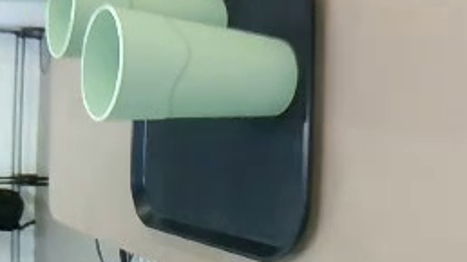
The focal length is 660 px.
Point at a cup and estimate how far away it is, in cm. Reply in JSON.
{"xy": [152, 65], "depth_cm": 44.9}
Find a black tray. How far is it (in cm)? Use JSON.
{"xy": [225, 183], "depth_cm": 62.4}
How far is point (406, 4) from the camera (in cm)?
40.3
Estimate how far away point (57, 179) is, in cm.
113.4
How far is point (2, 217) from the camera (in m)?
4.118
